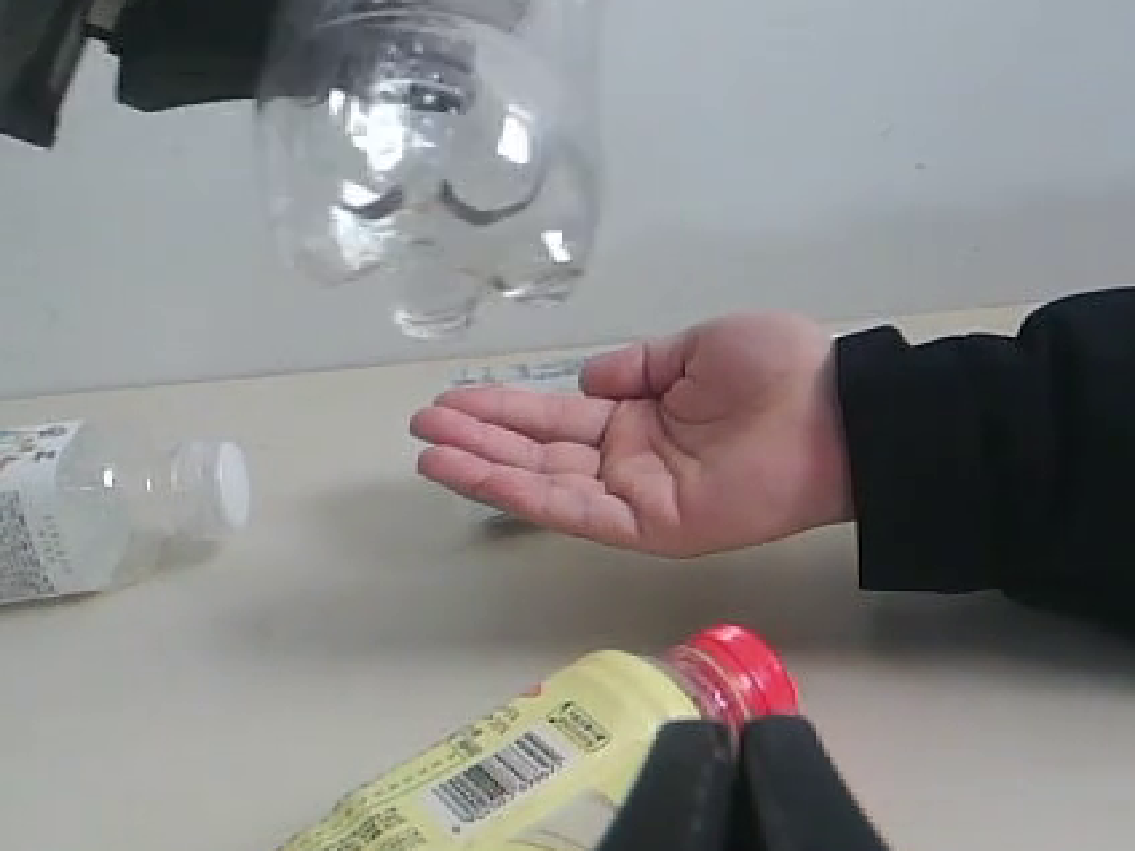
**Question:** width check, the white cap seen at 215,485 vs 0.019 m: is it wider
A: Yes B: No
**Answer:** A

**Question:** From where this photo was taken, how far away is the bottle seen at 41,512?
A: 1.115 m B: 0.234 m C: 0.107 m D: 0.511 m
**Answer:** D

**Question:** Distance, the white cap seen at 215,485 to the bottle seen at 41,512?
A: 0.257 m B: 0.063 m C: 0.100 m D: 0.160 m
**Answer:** B

